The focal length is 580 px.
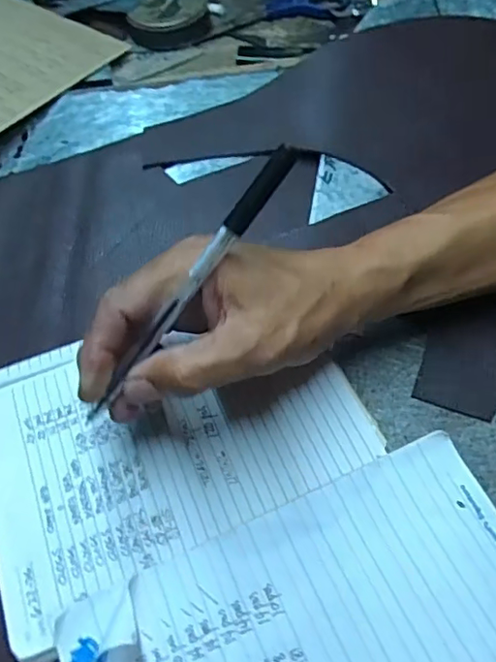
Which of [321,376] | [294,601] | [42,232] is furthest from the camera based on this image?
[42,232]

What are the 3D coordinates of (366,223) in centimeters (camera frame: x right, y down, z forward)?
(7.9, -7.2, 38.8)

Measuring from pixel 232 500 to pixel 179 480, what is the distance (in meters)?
0.03

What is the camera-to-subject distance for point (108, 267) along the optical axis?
15.08 inches

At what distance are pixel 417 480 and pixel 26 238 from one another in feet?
0.97

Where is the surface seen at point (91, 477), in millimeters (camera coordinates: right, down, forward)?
(-81, 76, 296)

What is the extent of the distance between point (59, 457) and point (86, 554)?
53mm

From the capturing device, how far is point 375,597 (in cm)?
26.2

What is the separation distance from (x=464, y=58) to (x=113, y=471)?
408 millimetres

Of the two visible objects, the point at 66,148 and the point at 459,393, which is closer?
the point at 459,393

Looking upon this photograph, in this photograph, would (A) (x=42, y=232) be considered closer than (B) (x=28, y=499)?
No

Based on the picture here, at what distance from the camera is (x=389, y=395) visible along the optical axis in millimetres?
327

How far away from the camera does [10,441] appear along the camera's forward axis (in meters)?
0.30

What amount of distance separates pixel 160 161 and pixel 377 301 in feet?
0.74

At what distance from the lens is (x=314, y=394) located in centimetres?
31.7

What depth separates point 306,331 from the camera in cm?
25.9

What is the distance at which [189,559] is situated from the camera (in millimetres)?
273

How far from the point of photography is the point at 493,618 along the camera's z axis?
0.838ft

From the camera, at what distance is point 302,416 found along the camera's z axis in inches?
12.24

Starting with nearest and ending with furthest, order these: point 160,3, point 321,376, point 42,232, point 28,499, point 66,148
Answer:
1. point 28,499
2. point 321,376
3. point 42,232
4. point 66,148
5. point 160,3

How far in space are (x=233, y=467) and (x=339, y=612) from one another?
8.2 cm

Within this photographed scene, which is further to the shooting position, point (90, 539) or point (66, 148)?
point (66, 148)

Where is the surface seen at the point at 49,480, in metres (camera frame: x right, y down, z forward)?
(-0.102, 0.077, 0.295)
